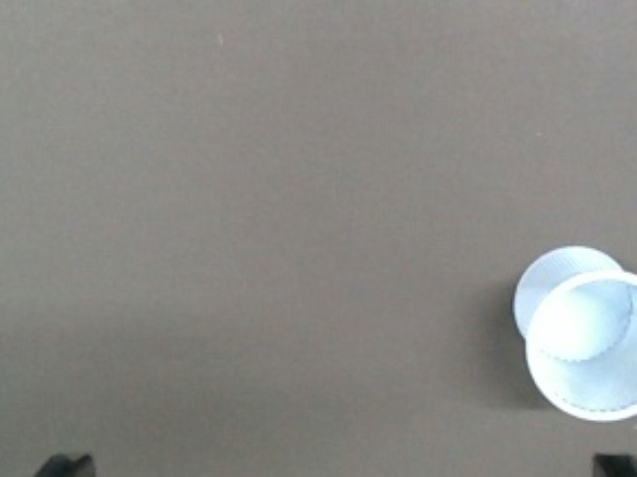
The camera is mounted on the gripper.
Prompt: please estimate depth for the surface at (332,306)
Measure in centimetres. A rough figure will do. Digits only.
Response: 59

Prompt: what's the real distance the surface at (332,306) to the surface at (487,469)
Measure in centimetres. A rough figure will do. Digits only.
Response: 16

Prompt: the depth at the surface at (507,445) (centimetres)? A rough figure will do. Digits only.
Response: 60

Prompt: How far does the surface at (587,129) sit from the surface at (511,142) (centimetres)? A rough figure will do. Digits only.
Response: 5

